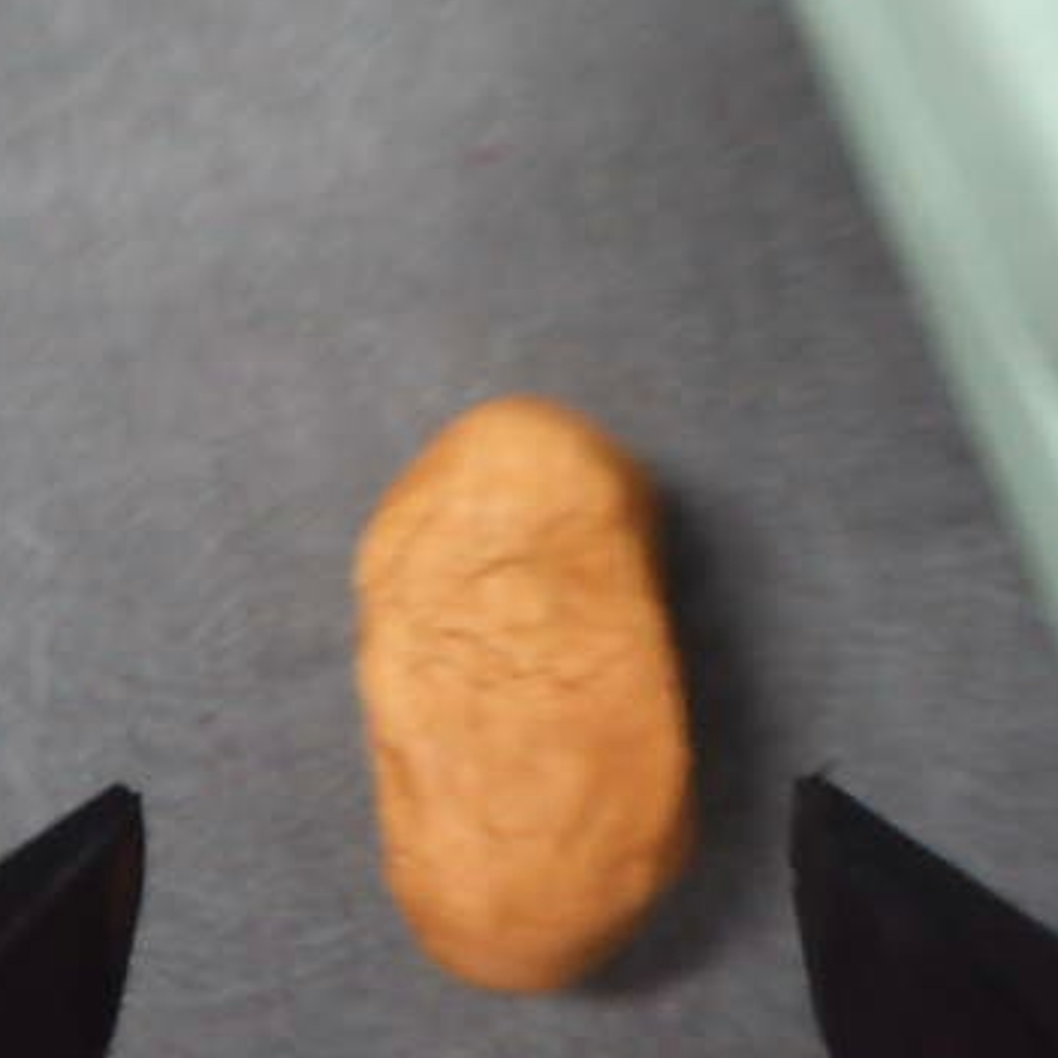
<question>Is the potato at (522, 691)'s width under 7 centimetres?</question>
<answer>Yes.</answer>
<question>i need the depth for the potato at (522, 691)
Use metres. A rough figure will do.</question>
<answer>About 0.20 metres.</answer>
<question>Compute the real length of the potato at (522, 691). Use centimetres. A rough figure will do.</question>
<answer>About 9 centimetres.</answer>
